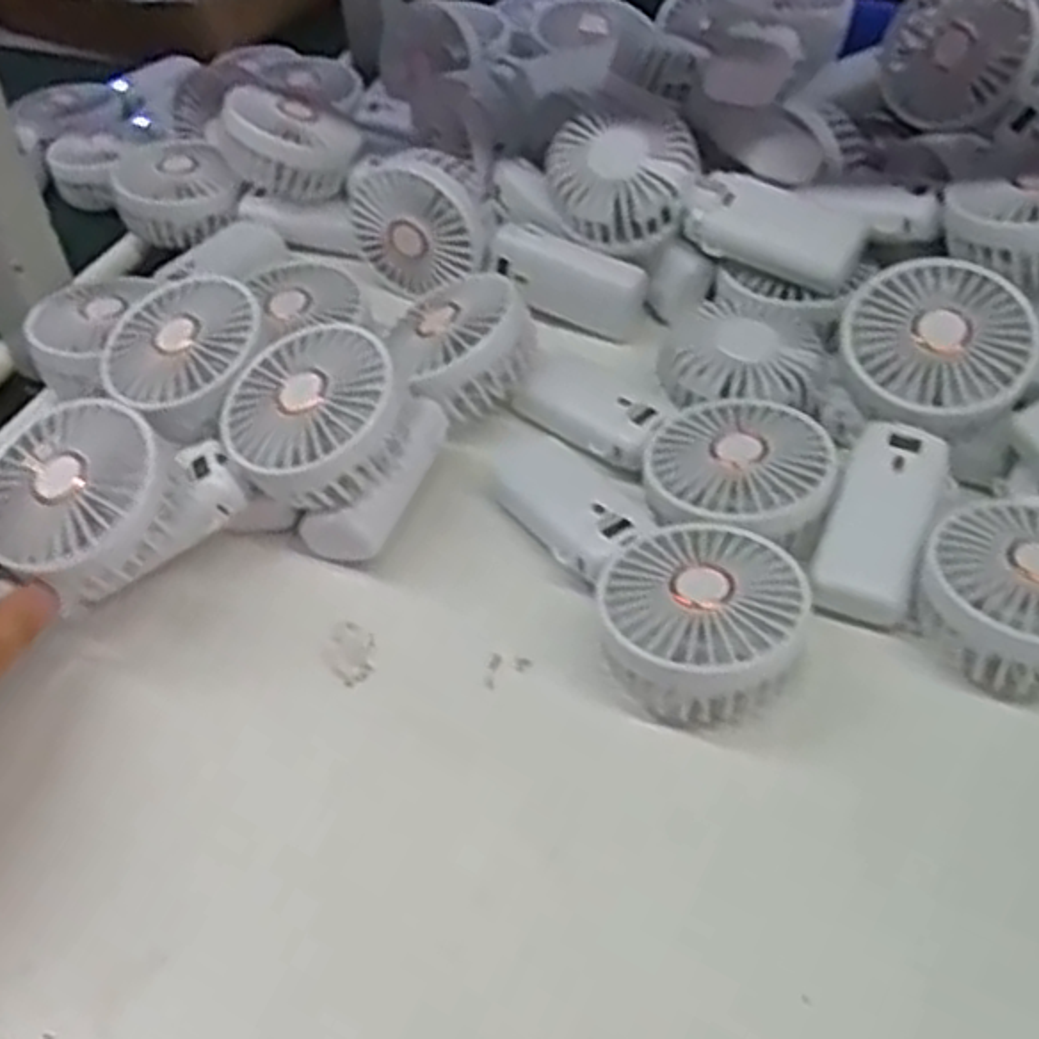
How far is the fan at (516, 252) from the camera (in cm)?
69.8
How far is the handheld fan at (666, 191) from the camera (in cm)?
65.8
